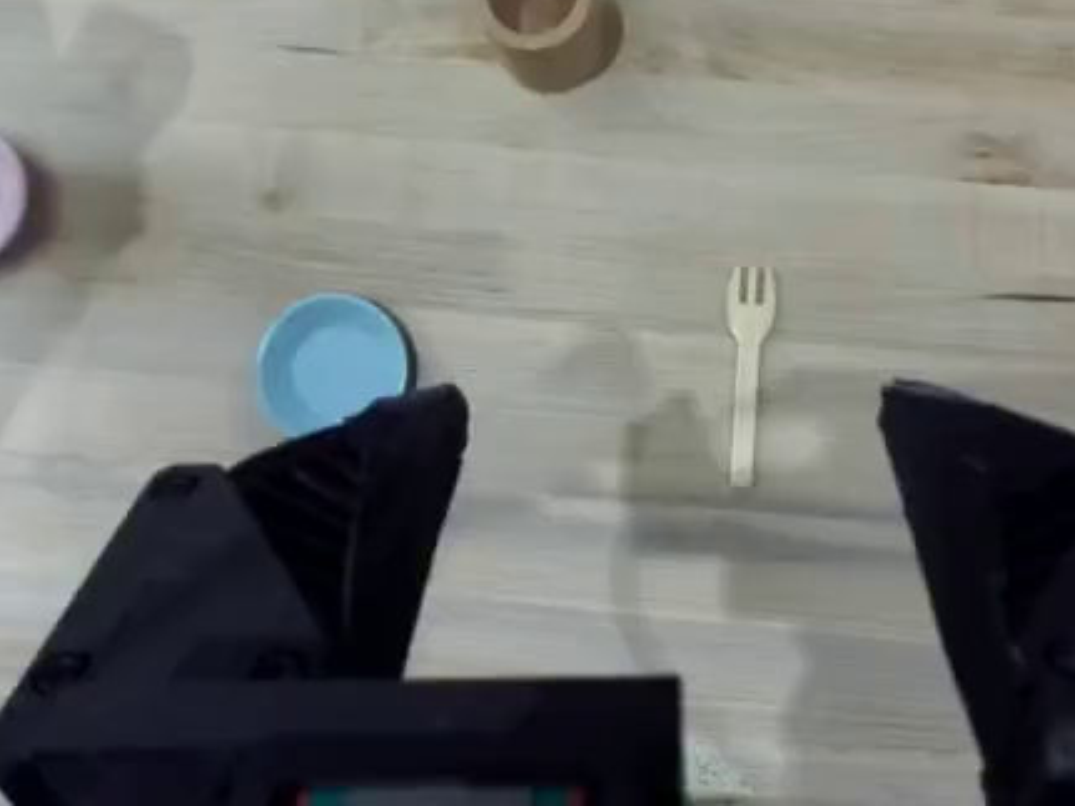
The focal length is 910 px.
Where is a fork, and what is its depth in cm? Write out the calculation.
Location: (752, 285)
Edges: (750, 268), (750, 482)
Apparent size = 482 - 268 = 214 px
Real size ≈ 11.1 cm
Depth = focal length · real size / apparent size = 910 · 11.1 / 214 = 47.2 cm
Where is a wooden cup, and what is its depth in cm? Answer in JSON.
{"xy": [552, 21], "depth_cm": 47.2}
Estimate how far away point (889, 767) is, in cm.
45.5
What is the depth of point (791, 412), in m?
0.47
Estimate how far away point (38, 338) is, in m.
0.49
